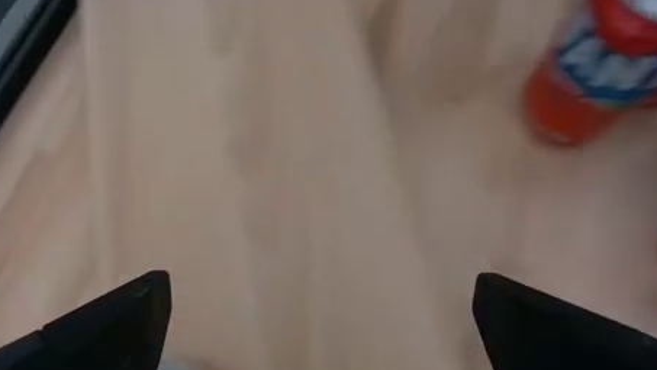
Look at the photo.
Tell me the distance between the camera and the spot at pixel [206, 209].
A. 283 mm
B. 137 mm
A.
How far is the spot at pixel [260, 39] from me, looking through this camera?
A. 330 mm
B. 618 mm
A.
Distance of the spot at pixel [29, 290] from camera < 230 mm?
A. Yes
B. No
B.
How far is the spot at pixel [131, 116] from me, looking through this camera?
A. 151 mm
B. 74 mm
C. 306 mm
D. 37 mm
C.
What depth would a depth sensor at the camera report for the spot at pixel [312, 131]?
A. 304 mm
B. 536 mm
A.
